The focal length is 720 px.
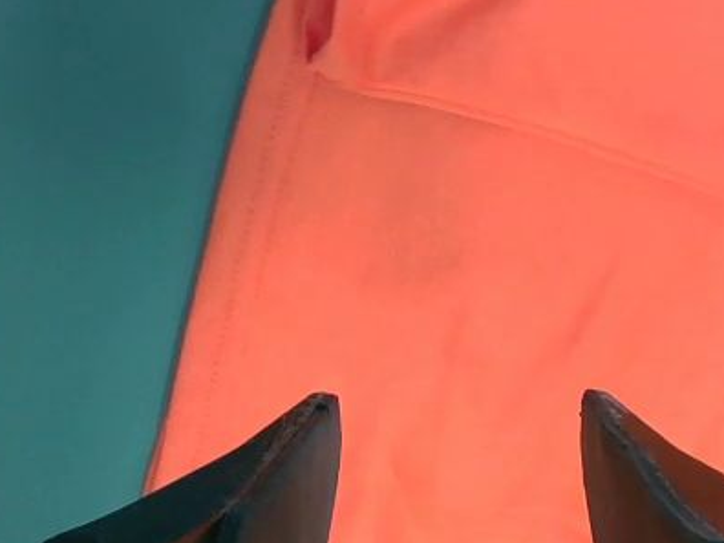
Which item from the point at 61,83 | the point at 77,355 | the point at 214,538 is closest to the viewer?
the point at 214,538

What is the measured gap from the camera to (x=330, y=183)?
21.4 centimetres

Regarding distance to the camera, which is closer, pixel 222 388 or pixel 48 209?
pixel 48 209

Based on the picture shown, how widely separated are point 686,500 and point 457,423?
17.2 centimetres

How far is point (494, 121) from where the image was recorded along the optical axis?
21.7 centimetres

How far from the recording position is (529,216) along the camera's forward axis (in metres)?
0.23

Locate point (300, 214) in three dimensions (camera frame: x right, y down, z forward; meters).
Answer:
(-0.017, -0.016, 0.215)

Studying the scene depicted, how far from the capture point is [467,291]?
235 mm

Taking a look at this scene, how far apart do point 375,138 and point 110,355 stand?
0.10 m

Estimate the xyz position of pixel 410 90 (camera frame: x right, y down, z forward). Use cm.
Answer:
(1.4, -5.2, 20.9)

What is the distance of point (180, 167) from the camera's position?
0.21 metres

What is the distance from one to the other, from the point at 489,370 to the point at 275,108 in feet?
0.37

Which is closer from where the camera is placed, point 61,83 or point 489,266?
point 61,83

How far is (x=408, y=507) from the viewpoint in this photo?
0.26 metres

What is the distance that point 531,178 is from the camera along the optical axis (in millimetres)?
226

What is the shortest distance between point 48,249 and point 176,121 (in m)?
0.05

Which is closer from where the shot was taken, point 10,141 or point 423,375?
point 10,141

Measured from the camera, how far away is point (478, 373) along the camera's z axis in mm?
246

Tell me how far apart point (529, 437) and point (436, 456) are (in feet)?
0.12

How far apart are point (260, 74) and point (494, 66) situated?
67 mm

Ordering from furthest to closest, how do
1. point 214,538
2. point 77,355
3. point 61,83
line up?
point 77,355 → point 61,83 → point 214,538

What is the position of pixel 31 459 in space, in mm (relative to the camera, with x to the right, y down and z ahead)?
(-99, 57, 226)

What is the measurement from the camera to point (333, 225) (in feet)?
0.72
